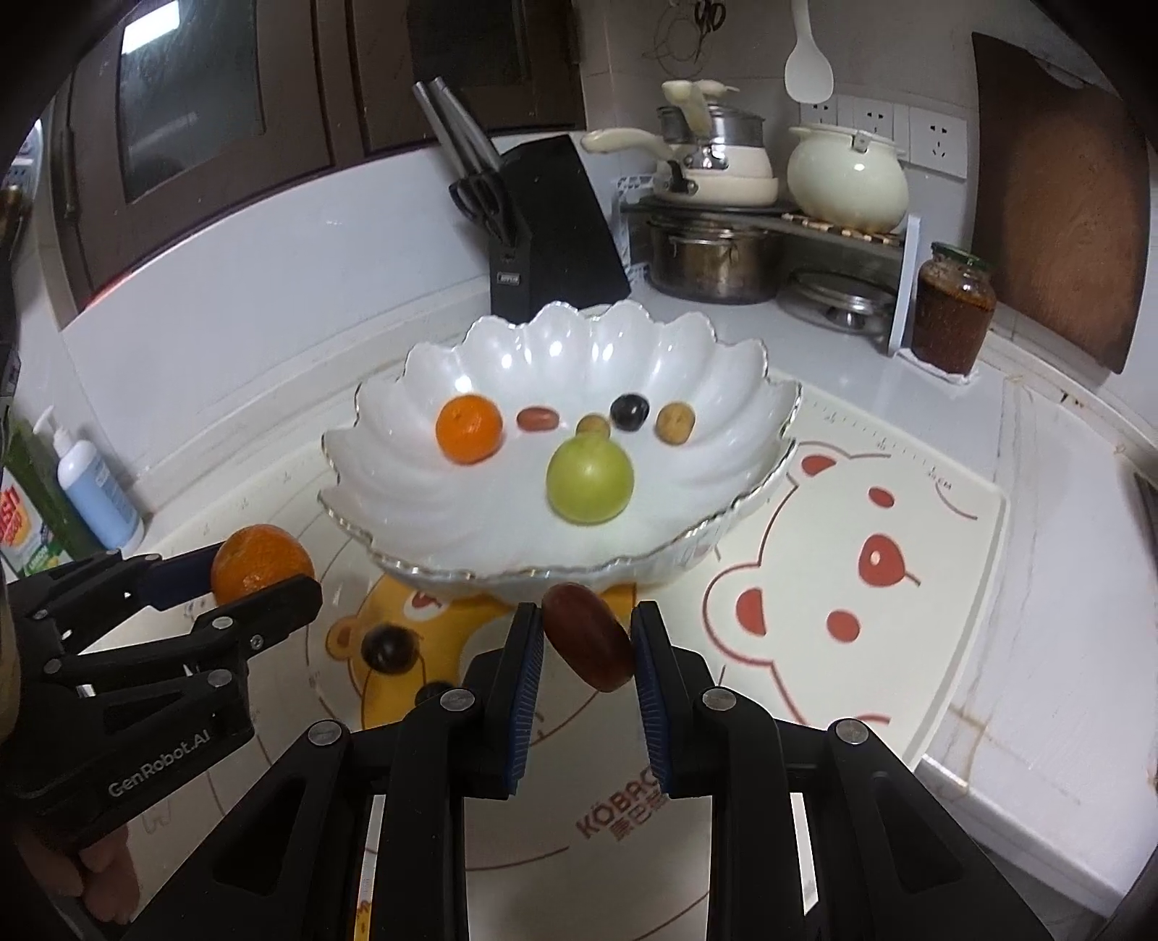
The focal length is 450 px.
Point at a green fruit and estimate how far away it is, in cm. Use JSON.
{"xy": [588, 478], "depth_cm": 23.1}
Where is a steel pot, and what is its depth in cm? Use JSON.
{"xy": [712, 260], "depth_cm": 49.2}
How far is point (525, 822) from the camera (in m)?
0.14
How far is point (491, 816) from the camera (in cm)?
14.7
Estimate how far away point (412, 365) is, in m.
0.32
